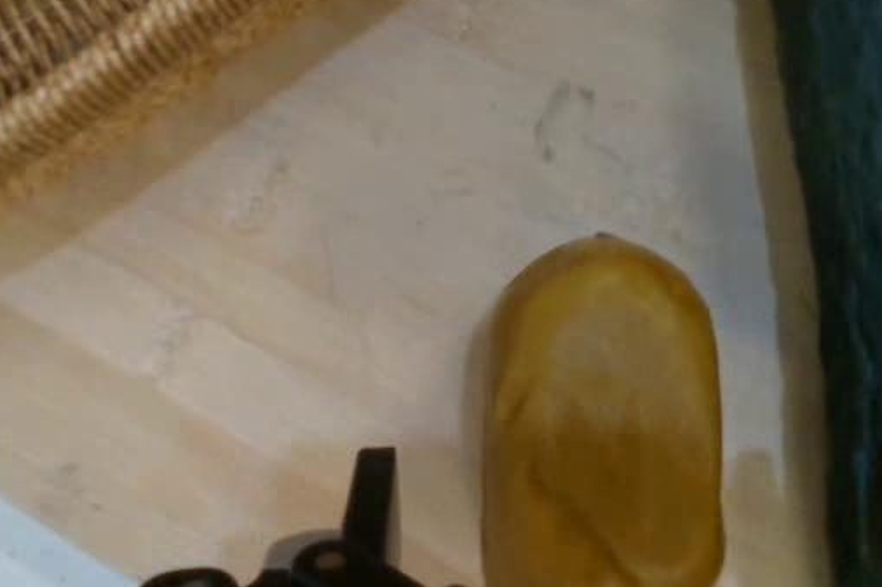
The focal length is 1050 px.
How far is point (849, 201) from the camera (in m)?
0.239
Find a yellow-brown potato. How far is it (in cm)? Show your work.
Pixel: (602, 539)
Opposite edges: (485, 442), (720, 442)
Apparent span = 720 - 485 = 235 px
Physical span ≈ 5.4 cm
Distance = focal length × physical span / apparent span = 1050 × 5.4 / 235 = 24.1 cm
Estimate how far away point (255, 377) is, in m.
0.290
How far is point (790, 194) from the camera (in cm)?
27.2
